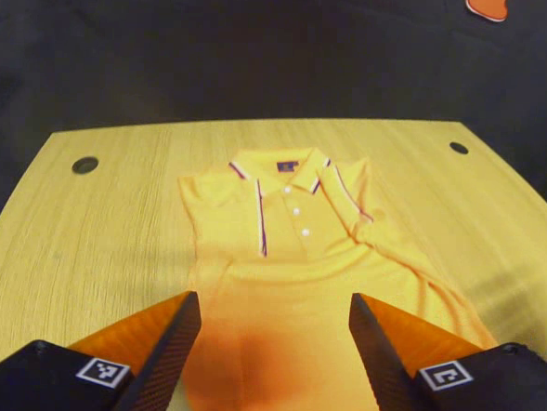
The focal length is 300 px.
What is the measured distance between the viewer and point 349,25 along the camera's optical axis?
18.99 inches

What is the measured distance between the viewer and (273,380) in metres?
0.272

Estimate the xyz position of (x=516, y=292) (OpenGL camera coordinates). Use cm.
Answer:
(40.5, -18.2, -35.5)

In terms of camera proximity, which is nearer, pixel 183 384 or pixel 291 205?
pixel 183 384

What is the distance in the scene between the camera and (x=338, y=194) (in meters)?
0.487

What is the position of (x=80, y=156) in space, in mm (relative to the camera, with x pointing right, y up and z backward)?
(-413, 106, -530)

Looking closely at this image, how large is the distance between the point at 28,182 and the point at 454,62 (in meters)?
1.051

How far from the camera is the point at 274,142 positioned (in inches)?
24.31

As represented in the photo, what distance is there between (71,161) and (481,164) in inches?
38.80

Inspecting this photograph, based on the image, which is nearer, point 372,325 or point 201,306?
point 372,325

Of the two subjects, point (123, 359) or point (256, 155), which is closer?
point (123, 359)

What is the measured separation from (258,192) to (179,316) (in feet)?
1.225

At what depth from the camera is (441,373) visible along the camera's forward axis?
0.219 feet

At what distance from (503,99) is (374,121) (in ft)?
1.711

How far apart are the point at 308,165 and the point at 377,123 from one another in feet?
1.108

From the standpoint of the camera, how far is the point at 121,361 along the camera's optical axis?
8.1cm

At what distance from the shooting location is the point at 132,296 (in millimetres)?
332

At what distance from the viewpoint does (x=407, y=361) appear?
8.5cm

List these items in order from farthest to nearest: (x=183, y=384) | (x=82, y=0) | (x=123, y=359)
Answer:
(x=82, y=0), (x=183, y=384), (x=123, y=359)

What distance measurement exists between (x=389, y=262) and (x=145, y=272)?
33.7cm

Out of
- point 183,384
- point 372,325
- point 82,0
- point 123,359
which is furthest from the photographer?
point 82,0

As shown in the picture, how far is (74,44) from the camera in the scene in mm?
407

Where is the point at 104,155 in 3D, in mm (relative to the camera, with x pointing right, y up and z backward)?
(-352, 109, -539)
